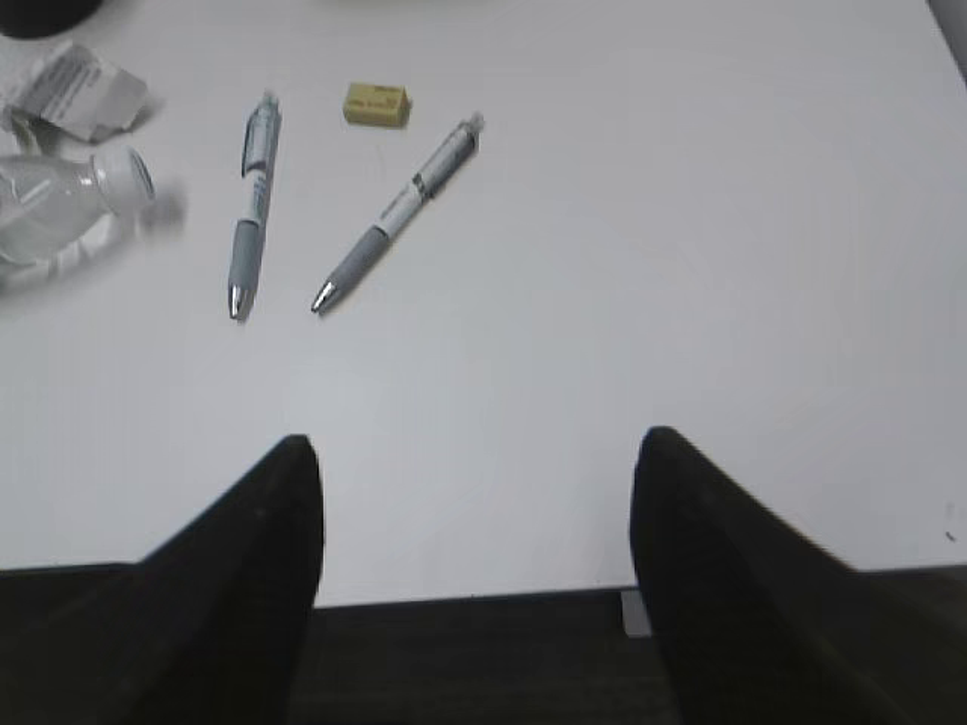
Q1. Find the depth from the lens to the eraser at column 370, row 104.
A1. 413 mm

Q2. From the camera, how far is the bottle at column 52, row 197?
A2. 358 mm

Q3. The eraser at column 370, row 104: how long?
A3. 35 mm

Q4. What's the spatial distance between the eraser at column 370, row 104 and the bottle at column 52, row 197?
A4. 166 mm

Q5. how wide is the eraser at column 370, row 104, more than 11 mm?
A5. yes

